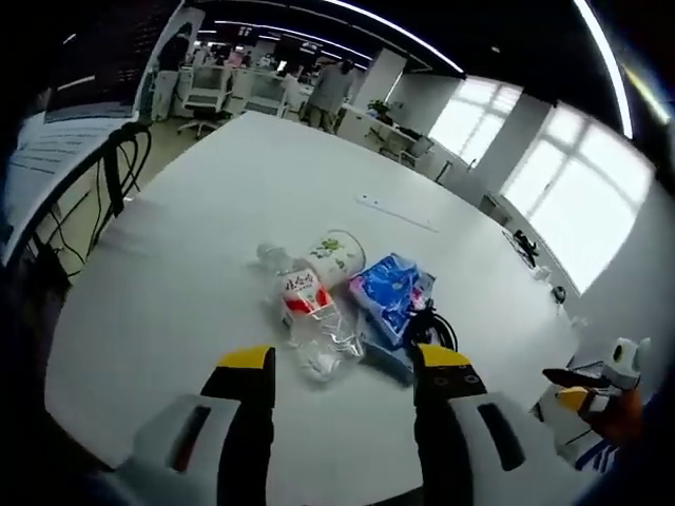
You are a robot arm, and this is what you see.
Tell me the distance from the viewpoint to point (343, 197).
0.520 metres
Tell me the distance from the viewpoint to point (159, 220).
0.249 metres
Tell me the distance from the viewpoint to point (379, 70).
4.375 metres
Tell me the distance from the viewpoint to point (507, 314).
0.497 metres
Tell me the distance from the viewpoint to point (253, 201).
0.372 metres
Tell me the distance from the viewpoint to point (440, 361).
0.082 metres
